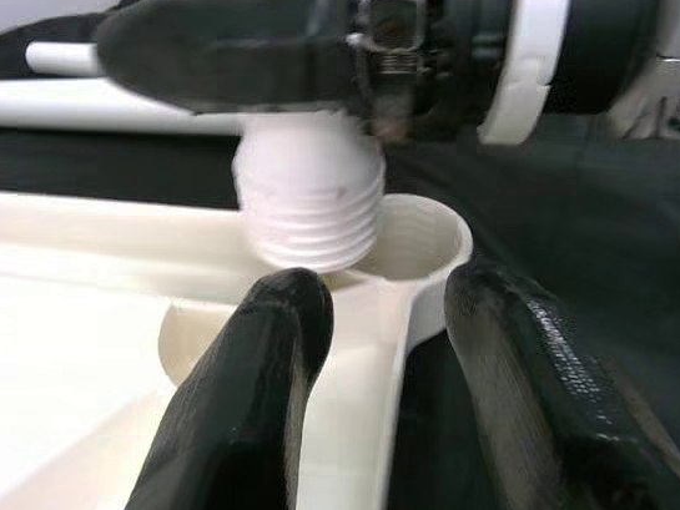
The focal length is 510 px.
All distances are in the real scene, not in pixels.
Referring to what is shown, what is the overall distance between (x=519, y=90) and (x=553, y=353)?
0.066m

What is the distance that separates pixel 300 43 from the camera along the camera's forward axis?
0.099m

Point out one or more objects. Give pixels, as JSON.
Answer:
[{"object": "socket", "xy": [418, 250]}]

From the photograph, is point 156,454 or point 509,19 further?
point 509,19

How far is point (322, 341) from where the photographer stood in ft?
0.297

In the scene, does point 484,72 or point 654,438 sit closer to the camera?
point 654,438

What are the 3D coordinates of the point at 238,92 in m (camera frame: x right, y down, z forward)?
(-0.021, -0.034, 0.106)

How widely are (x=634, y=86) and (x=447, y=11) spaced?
0.045 metres

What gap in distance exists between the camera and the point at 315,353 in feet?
0.281

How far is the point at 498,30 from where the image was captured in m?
0.103

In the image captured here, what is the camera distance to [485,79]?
0.108 metres

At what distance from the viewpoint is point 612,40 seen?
0.334ft

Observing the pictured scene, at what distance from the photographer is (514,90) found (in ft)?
0.355

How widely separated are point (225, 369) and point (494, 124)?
0.280 feet

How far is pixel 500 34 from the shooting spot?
103 mm

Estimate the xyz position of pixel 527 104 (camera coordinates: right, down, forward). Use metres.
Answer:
(0.041, -0.033, 0.111)

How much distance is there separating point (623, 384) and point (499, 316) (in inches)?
0.72
